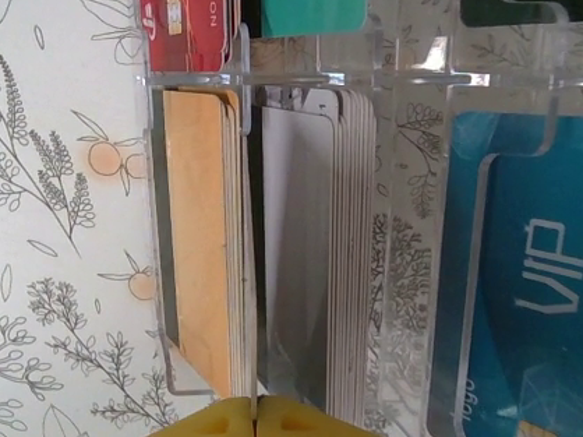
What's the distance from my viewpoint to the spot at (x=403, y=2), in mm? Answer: 184 millimetres.
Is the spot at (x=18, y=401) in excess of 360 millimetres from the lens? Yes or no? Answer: No.
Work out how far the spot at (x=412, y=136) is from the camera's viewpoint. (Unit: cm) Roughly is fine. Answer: 20 centimetres.
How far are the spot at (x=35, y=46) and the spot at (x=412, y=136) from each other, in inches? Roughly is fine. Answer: 5 inches.
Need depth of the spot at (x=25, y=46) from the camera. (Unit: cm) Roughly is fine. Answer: 16 centimetres.
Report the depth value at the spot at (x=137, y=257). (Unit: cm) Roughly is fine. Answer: 19 centimetres.
